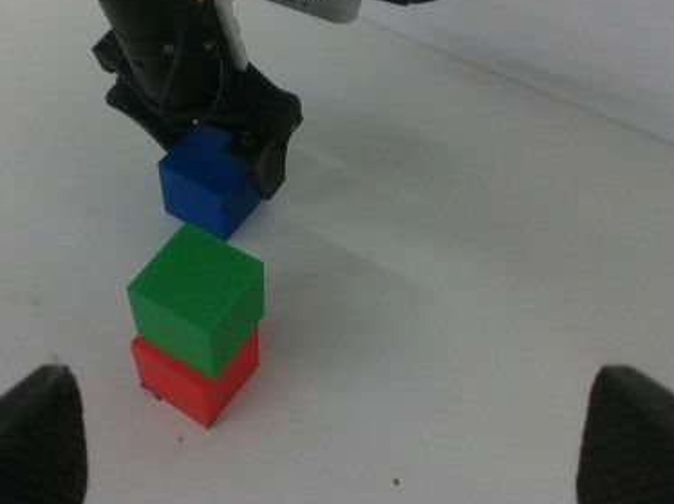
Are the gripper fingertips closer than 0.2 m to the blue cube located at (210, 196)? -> no
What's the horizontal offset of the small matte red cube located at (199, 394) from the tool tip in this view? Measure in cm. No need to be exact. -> Approximately 5 cm left.
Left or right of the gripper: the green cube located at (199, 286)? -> left
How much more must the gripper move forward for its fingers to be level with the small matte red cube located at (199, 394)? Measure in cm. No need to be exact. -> 27 cm ahead.
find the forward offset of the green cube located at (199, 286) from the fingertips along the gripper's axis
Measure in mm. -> About 264 mm, forward only.
